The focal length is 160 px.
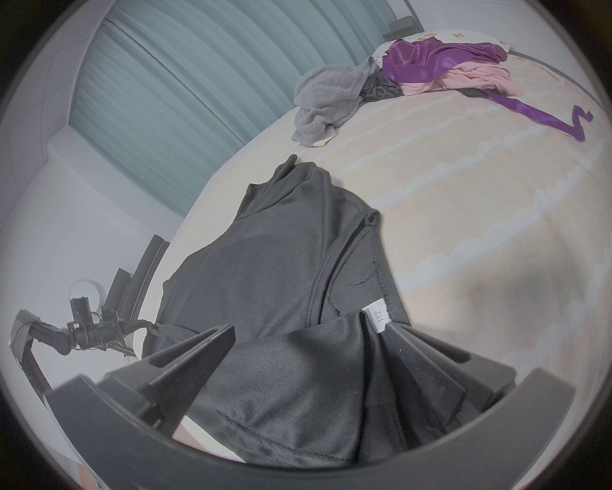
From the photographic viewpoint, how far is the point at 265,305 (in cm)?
15.3

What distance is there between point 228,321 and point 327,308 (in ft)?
0.409

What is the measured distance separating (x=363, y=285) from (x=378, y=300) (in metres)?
0.016

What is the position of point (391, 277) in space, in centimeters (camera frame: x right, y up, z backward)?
(5.8, -2.2, -10.3)

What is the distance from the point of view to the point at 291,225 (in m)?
0.192

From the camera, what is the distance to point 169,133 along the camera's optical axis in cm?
119.1

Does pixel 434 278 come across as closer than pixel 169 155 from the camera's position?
Yes

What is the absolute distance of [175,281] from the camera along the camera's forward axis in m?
0.375

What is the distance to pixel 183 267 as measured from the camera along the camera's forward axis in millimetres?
369

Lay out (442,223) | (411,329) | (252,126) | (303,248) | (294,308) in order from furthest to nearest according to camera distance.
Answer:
(252,126) → (303,248) → (294,308) → (442,223) → (411,329)

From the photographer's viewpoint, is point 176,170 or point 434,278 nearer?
point 434,278

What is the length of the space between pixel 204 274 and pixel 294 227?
0.207 m

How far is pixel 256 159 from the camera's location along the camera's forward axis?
54.2 centimetres

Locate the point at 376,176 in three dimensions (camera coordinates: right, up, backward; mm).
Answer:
(78, 74, -163)

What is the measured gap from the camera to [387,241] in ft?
0.398

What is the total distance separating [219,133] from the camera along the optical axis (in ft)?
4.194

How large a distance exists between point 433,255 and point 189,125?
6.512 ft

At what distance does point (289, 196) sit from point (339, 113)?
232 mm

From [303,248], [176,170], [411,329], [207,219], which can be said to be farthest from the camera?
[176,170]

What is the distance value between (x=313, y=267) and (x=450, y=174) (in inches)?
5.97

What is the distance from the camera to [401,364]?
0.067 meters

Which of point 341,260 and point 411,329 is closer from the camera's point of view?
point 411,329

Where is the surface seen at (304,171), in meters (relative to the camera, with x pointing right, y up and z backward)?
(-0.001, 0.106, -0.228)
